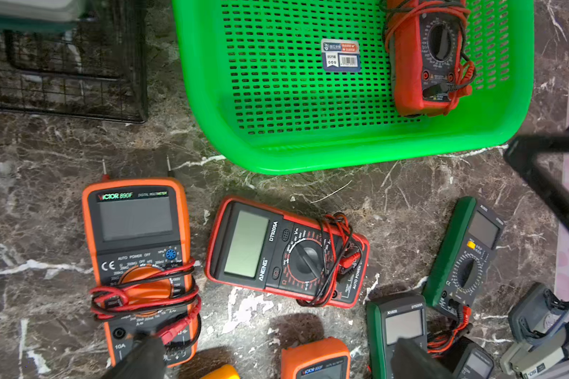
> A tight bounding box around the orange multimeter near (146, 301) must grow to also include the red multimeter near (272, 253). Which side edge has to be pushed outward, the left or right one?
right
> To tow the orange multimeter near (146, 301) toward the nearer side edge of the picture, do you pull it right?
no
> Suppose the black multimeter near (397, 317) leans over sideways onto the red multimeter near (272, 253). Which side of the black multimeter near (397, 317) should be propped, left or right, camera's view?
left
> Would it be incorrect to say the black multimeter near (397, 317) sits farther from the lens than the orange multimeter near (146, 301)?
no
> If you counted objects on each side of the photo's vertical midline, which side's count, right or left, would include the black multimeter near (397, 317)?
right
